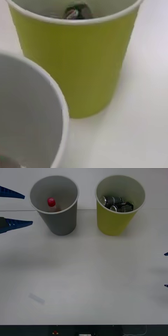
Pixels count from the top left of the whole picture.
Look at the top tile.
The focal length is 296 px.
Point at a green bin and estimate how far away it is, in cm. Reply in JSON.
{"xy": [82, 54], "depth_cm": 39.9}
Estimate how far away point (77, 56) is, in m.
0.402
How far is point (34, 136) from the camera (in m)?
0.401
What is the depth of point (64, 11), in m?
0.540
